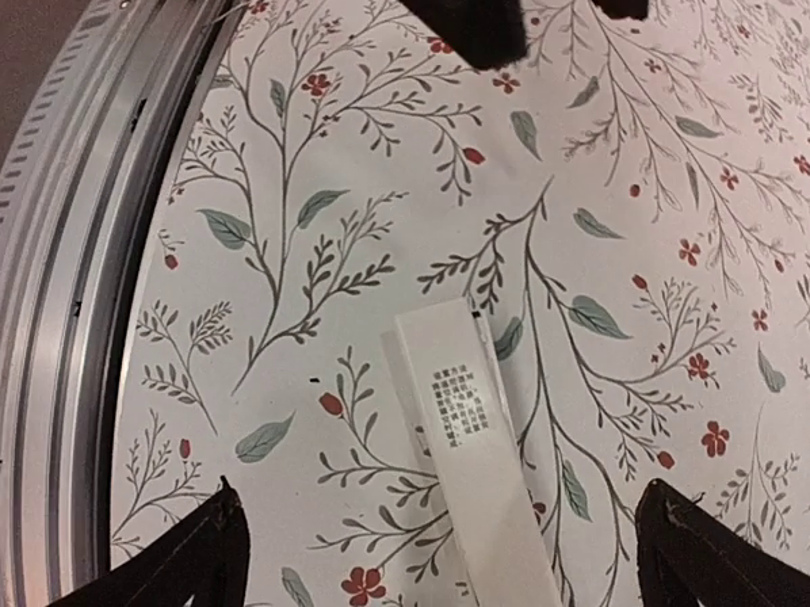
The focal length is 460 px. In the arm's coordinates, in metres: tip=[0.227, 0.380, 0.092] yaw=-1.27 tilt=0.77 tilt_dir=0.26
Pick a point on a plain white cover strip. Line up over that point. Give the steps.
Plain white cover strip: at (467, 431)
Where the gripper would land: (436, 487)
Offset right in the image ≈ 0.011 m
Offset up in the image ≈ 0.020 m
Image right, in the arm's axes = (cos(yaw), sin(yaw)) = (cos(-1.27), sin(-1.27)) = (0.296, -0.955)
Image up, in the arm's axes = (-sin(yaw), cos(yaw)) = (0.955, 0.296)
Move = offset right × image right + offset up × image up = 0.011 × (0.296, -0.955) + 0.020 × (0.955, 0.296) = (0.022, -0.005) m
Goal = tip + move = (0.227, 0.380) + (0.022, -0.005) = (0.249, 0.375) m
Distance to move = √(0.022² + (-0.005)²) = 0.023 m
Lined up before the move (within 0.02 m)? 0.023 ≥ 0.02, so no
